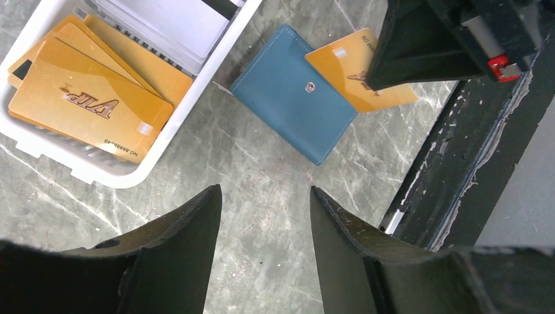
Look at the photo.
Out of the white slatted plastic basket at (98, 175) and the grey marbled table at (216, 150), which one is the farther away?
The grey marbled table is the more distant one.
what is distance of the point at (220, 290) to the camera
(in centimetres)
Around 26.9 centimetres.
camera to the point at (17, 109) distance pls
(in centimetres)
Estimated at 17.8 centimetres.
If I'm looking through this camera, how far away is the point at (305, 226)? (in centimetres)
It's 28.2 centimetres away.
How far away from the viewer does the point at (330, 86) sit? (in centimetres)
25.2 centimetres, roughly.
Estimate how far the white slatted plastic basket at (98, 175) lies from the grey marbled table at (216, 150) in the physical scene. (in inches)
Roughly 3.6 inches.
